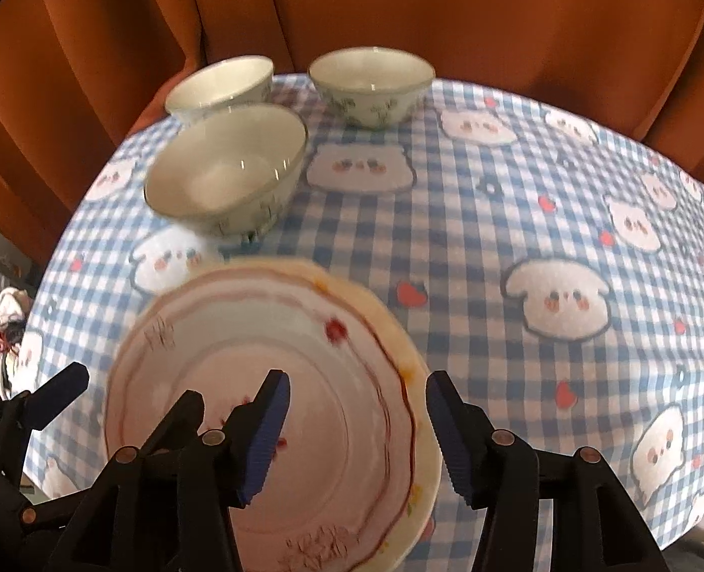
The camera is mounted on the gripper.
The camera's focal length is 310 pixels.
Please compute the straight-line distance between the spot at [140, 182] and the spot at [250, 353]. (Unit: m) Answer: Approximately 0.287 m.
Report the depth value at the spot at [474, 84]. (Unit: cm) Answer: Approximately 36.4 cm.
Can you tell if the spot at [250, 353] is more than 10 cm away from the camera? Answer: Yes.
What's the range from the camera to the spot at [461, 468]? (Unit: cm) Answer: Approximately 7.0 cm.
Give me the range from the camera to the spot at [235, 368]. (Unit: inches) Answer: Approximately 6.7 in.
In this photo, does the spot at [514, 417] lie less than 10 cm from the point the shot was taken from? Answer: No.
